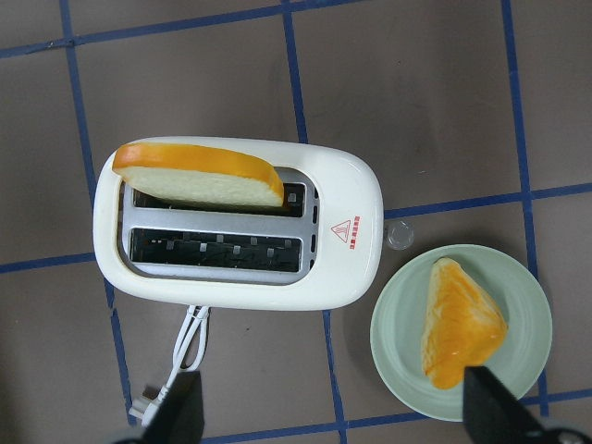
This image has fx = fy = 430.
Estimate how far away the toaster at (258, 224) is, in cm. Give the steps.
Real size ≈ 21.8 cm
Edge pixels: (93, 214), (382, 232)
Apparent size = sqrt((382 - 93)^2 + (232 - 214)^2) = 290 px
Distance = focal length * real size / apparent size = 430 * 21.8 / 290 = 32.3 cm
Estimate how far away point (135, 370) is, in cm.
50.5
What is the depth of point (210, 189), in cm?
28.7
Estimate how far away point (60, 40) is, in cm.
47.4
